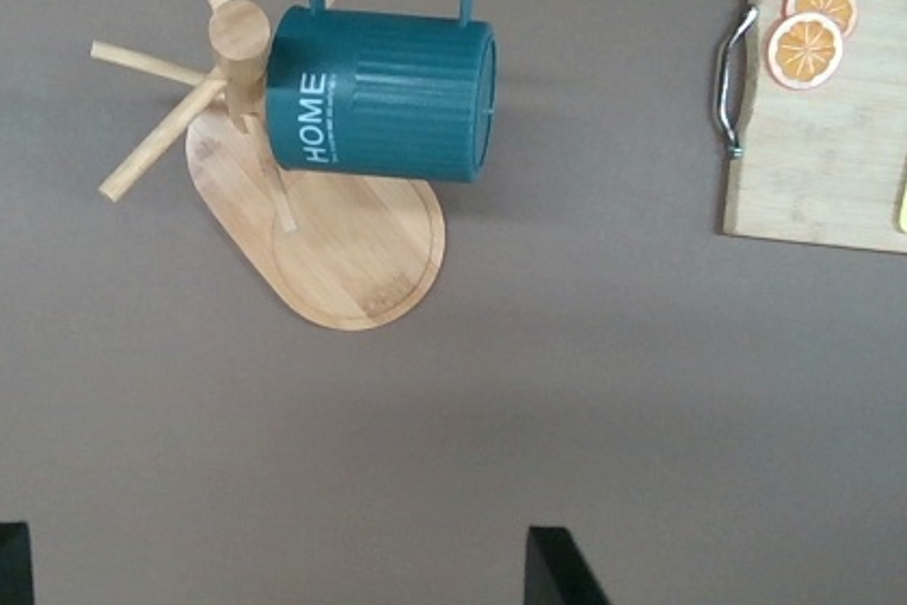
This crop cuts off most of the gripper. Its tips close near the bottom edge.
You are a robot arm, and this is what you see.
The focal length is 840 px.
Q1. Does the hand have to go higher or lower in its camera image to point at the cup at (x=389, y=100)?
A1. up

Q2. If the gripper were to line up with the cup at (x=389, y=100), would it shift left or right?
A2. right

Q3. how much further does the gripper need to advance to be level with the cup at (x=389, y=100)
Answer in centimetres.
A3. about 22.2 centimeters

